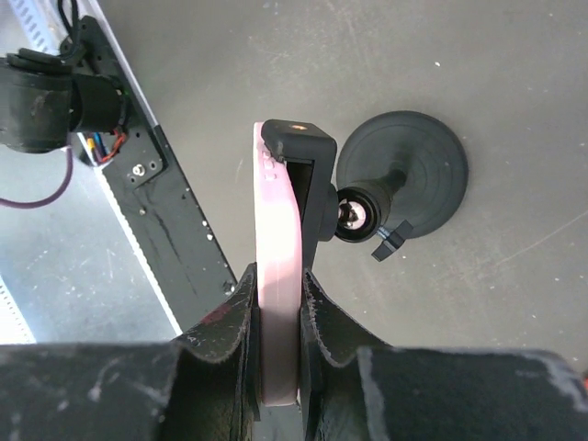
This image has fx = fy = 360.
Weighing point 121,195 against point 503,310 for camera distance, the nearer is point 503,310.
From where the picture was taken, point 49,108 is about 319 mm away.
The depth of point 130,133 is 426 mm.
Point 157,146 and point 375,304 sit about 301 mm from each other.
For point 375,304 versus point 157,146, the deeper object is point 157,146.
